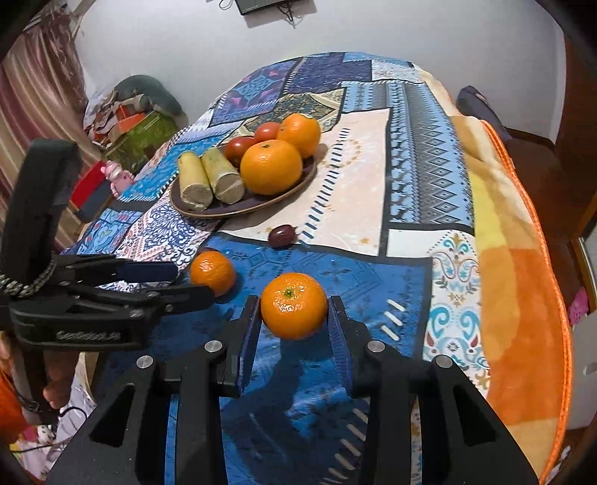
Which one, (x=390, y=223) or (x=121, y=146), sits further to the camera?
(x=121, y=146)

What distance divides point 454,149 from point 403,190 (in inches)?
3.27

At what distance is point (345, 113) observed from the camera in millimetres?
352

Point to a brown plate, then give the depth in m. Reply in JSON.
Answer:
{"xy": [295, 190], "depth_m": 0.234}

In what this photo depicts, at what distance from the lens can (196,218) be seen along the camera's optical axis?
25.6 cm

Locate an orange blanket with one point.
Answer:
[522, 283]

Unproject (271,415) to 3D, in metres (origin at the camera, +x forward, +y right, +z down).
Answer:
(0.116, -0.013, 0.105)

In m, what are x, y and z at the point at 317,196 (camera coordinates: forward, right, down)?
(0.233, 0.027, -0.053)

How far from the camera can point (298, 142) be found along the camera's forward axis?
25.0 cm

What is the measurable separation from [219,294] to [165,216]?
0.597 feet

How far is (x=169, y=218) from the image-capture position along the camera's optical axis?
271 millimetres

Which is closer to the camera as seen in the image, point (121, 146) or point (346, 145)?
point (346, 145)

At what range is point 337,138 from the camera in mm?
287

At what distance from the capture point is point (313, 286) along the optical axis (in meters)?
0.11

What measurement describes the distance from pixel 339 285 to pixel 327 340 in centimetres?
4.2

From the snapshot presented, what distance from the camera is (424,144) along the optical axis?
202 mm

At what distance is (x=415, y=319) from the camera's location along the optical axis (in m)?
0.13

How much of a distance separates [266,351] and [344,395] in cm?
6.1

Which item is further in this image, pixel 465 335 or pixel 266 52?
pixel 266 52
